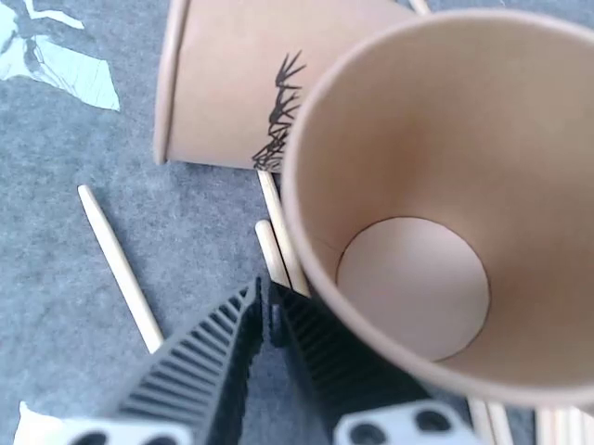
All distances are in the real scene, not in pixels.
What's the straight distance from pixel (x=65, y=143) over to pixel (x=247, y=258)?
The distance is about 0.078 m.
Estimate the distance between the camera and pixel (x=247, y=258).
About 0.154 m from the camera.
What's the camera depth reading for pixel (x=246, y=178)?
About 0.161 m from the camera.
Camera distance of pixel (x=86, y=141)?
Approximately 0.155 m.
Estimate how far from the lens pixel (x=270, y=423) is.
0.141 m.
